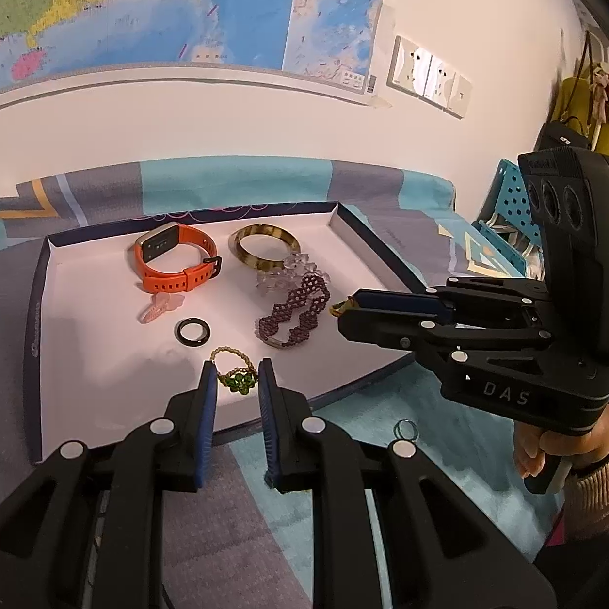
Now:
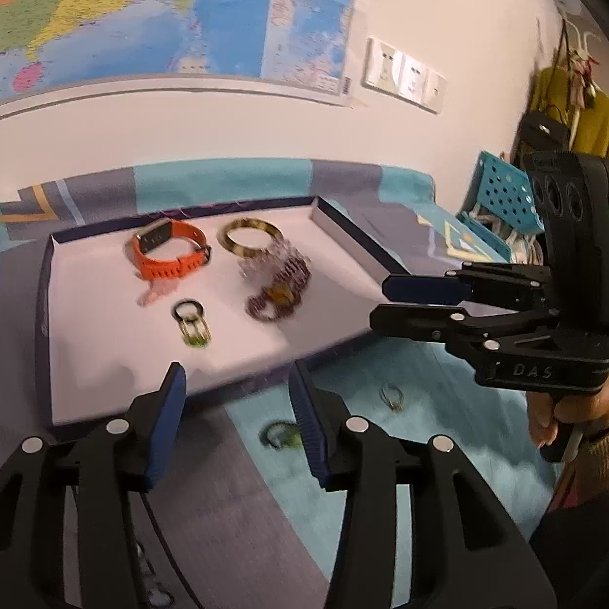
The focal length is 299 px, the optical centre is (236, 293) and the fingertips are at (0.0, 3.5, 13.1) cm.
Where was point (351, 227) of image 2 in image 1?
[371, 237]
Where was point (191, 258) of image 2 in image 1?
[198, 270]
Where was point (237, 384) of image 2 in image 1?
[244, 425]
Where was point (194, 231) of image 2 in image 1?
[203, 237]
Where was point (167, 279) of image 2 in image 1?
[171, 293]
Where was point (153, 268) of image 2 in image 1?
[156, 281]
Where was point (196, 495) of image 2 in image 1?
[194, 535]
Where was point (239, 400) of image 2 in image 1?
[245, 440]
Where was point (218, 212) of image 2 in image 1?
[231, 216]
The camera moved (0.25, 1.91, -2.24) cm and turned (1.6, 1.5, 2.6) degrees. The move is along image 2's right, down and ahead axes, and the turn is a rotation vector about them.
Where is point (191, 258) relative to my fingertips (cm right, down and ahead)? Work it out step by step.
Same point in image 1: (198, 270)
Lens distortion: small
With the camera's turn undone = (198, 270) rotated by (-1.6, -1.5, -2.6) degrees = (189, 280)
Disparity in y = 280 - 258 = 22 px
Pixels from centre = 280 - 293 = -13 px
Depth = (focal length * move down - pixels from centre * move ahead) / disparity = (299 * 1.91 - (-13) * (-2.24)) / 22 = (571.09 - 29.12) / 22 = 541.97 / 22 = 24.6 cm
Right of the camera = (x - centre x) * depth / focal length = (191 - 236) * 24.6 / 299 = -3.7 cm
Down from the camera = (y - centre y) * depth / focal length = (258 - 293) * 24.6 / 299 = -2.9 cm
From the fingertips = (right, down, depth) - fingertips = (-3.7, -2.9, 24.6) - (0.0, 3.5, 13.1) = (-3.7, -6.4, 11.5) cm
Between the fingers? no
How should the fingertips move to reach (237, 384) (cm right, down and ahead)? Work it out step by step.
Same point in image 1: (244, 425)
Lens distortion: too large to triangulate
Depth ~ 15.4 cm
Right of the camera = (x - centre x) * depth / focal length = (237 - 236) * 15.4 / 299 = 0.1 cm
Down from the camera = (y - centre y) * depth / focal length = (384 - 293) * 15.4 / 299 = 4.7 cm
From the fingertips = (right, down, depth) - fingertips = (0.1, 4.7, 15.4) - (0.0, 3.5, 13.1) = (0.1, 1.2, 2.3) cm
Between the fingers? no
